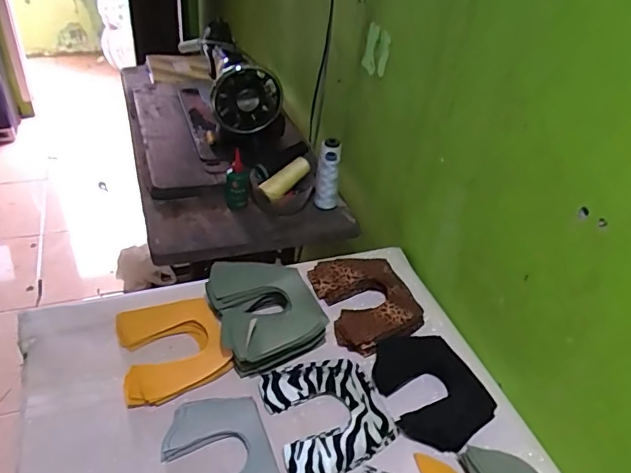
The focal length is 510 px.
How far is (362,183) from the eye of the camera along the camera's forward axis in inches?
38.98

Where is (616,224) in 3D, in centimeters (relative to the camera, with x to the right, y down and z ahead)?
(29.7, -1.2, 50.4)

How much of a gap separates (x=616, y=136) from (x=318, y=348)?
1.489ft

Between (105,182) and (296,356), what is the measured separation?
177.0 centimetres

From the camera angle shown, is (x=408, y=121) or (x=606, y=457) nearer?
(x=606, y=457)

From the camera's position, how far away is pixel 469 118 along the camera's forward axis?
2.341 feet

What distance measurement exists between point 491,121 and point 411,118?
18.8 cm

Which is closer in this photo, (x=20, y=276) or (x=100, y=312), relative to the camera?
(x=100, y=312)

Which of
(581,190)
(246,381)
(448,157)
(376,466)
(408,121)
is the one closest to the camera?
(581,190)

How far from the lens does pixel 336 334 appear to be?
0.759 m

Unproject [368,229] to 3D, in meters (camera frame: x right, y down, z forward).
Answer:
(0.101, -0.014, 0.977)

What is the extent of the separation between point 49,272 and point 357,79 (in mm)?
1295

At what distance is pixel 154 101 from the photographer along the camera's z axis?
1.263 metres

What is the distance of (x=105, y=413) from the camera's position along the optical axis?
2.065ft

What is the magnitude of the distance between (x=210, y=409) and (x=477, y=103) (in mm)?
535

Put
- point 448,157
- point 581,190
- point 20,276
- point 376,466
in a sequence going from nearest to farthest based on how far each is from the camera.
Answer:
1. point 581,190
2. point 376,466
3. point 448,157
4. point 20,276

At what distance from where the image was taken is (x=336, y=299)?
0.799m

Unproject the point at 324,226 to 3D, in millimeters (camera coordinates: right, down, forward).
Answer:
(17, -20, 963)

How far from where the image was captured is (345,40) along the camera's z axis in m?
1.019

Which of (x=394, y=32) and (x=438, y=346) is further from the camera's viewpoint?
(x=394, y=32)

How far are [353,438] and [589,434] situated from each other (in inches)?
10.40

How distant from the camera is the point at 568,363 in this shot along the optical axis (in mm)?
595

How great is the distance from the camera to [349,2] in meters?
0.961
